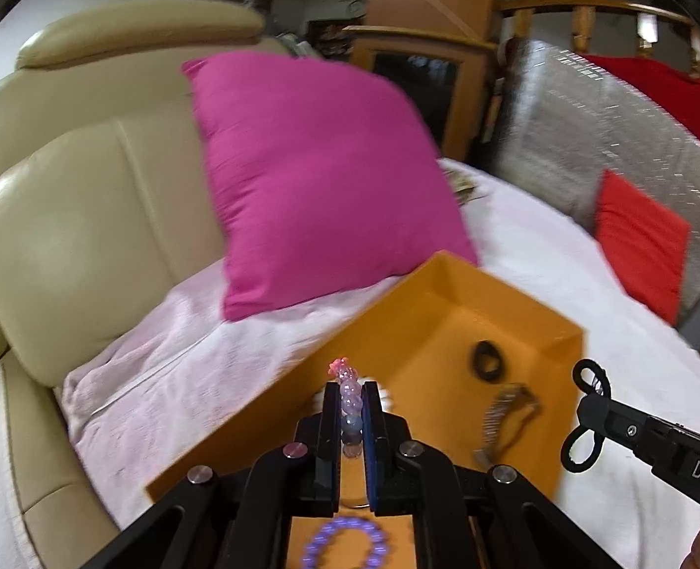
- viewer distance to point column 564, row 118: 69.8 cm
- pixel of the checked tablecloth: Checked tablecloth not visible
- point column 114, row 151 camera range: 25.3 cm
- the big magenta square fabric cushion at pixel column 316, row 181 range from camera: 29.2 cm
